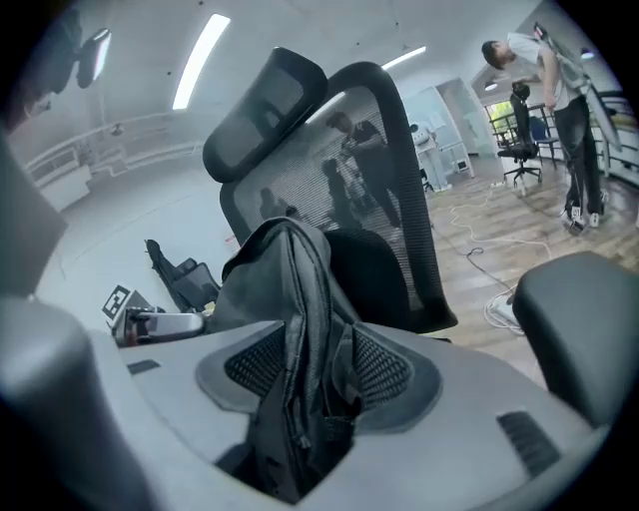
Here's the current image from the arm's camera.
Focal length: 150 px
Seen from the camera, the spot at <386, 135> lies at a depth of 18.7 centimeters.
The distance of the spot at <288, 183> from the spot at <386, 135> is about 21.0 centimeters.
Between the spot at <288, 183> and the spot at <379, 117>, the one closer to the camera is the spot at <379, 117>.
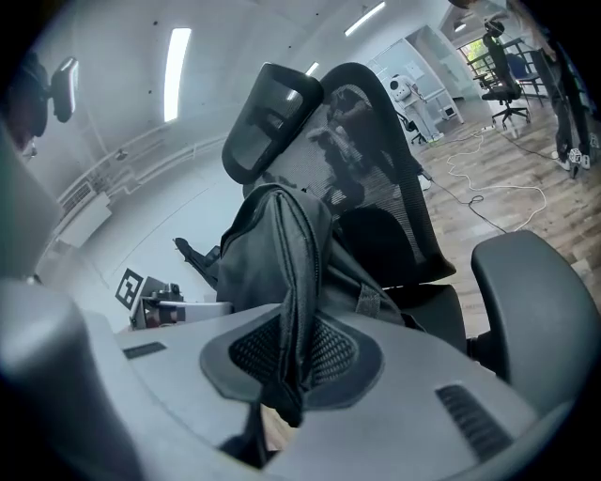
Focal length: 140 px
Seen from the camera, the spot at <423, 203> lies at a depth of 22.2 centimeters.
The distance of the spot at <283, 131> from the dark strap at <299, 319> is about 39.7 centimeters.
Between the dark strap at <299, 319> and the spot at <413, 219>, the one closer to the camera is the dark strap at <299, 319>.
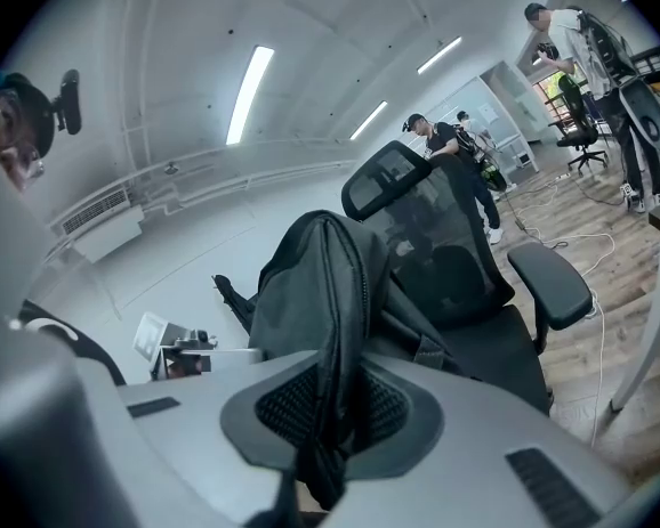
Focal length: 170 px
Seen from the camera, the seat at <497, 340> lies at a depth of 37.9 centimeters.
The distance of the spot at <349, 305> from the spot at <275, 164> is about 389.0 centimeters.
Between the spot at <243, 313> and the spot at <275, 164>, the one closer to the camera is the spot at <243, 313>.
